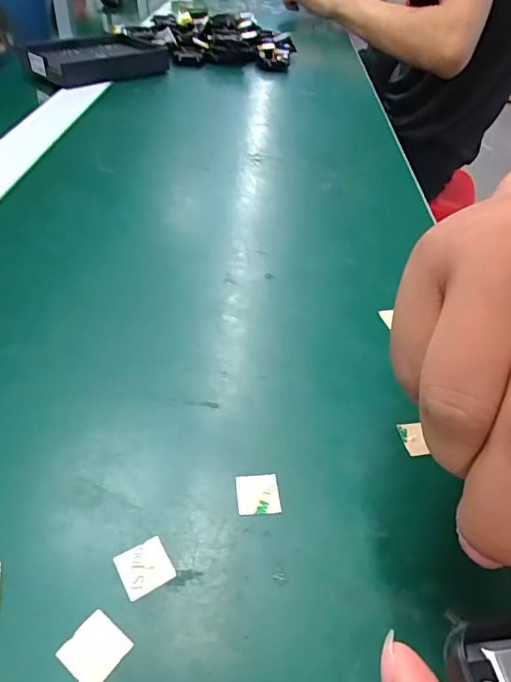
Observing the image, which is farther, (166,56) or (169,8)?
(169,8)

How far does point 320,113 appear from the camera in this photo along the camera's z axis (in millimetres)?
511

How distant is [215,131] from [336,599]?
1.307 feet

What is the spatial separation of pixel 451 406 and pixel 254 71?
617mm

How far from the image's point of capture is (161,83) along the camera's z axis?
0.529m

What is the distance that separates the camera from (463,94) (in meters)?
0.846

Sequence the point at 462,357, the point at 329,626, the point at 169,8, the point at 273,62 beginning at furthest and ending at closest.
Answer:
the point at 169,8 → the point at 273,62 → the point at 329,626 → the point at 462,357

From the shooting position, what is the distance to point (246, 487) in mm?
178

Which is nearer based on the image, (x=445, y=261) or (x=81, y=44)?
(x=445, y=261)

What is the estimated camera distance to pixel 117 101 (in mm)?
477

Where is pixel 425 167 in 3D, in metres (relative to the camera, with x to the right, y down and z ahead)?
(0.355, -0.362, 0.995)

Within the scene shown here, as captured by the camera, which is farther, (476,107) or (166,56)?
(476,107)

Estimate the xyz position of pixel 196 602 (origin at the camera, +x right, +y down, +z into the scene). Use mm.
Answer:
(-18, 81, 148)

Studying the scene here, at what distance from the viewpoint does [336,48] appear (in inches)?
33.02

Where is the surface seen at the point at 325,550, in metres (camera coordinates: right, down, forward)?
(0.024, 0.072, 0.165)

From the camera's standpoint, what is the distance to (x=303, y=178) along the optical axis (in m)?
0.384

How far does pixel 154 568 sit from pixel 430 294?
0.120 metres

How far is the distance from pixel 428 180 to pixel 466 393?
1050mm

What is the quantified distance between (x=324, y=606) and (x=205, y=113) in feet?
1.451

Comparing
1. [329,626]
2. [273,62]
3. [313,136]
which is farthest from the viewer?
[273,62]

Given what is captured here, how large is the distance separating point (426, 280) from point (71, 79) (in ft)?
1.593

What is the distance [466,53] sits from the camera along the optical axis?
2.425 feet

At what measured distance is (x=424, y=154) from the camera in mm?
953
